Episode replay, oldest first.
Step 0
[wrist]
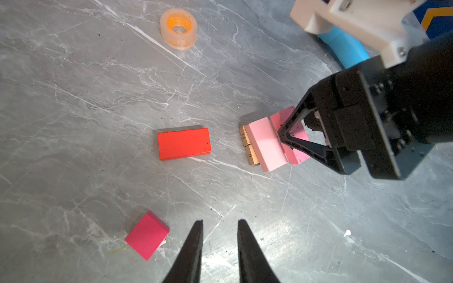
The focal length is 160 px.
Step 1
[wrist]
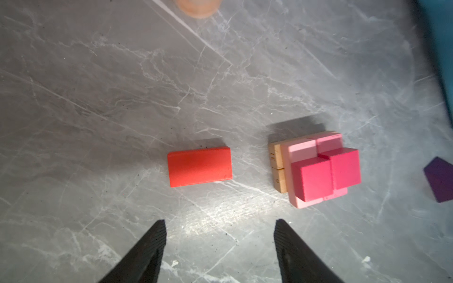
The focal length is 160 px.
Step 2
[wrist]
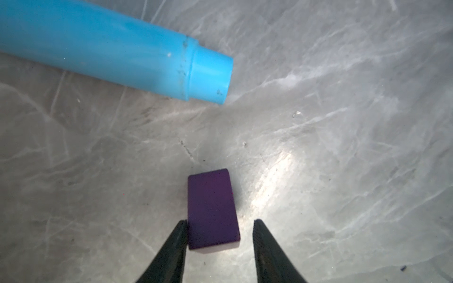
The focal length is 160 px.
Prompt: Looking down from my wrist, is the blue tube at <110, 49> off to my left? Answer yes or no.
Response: yes

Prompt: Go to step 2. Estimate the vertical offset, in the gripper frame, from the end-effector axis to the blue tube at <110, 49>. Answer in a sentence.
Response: In the end effector frame, the vertical misalignment between the approach axis and the blue tube at <110, 49> is 0.089 m up.

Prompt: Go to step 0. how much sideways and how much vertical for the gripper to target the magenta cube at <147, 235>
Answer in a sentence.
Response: The gripper is lined up with the magenta cube at <147, 235> once it moves 0.073 m to the left and 0.065 m down.

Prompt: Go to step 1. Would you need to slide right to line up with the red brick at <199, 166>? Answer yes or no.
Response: no

